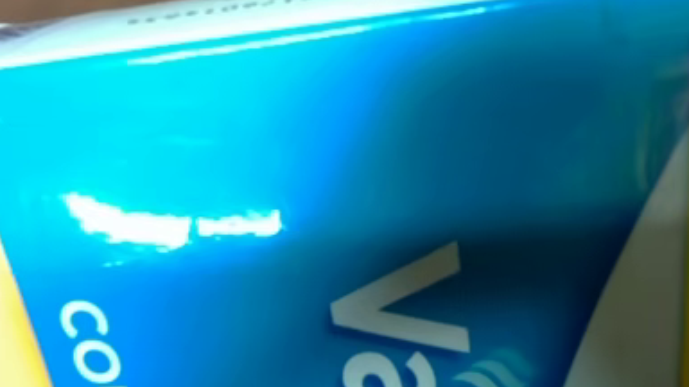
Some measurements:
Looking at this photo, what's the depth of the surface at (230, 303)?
57 millimeters

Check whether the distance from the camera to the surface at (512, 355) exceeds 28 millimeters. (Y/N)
Y

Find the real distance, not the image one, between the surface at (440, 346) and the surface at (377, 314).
7 millimeters

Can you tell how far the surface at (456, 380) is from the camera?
58 millimeters

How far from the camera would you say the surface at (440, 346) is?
57 millimeters

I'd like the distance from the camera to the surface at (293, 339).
57 millimeters

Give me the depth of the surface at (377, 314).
56 millimeters

